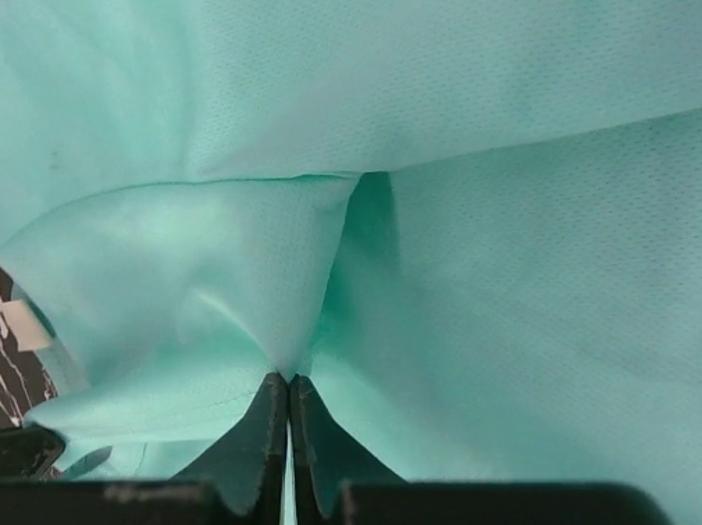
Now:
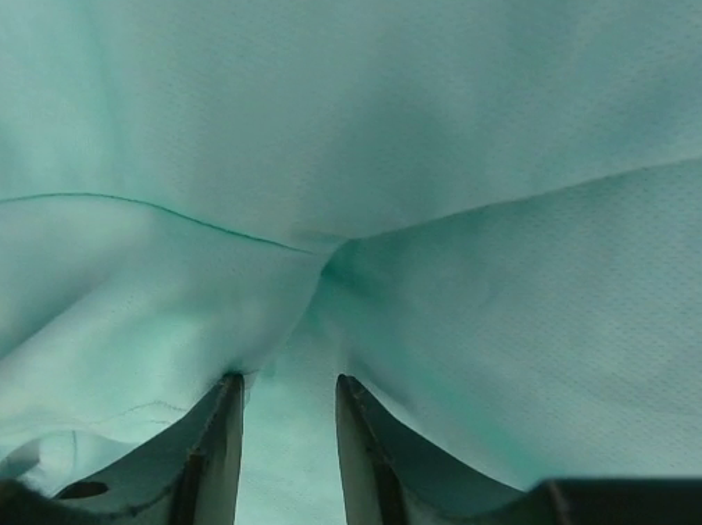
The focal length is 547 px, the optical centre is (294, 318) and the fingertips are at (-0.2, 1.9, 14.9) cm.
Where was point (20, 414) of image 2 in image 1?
[102, 415]
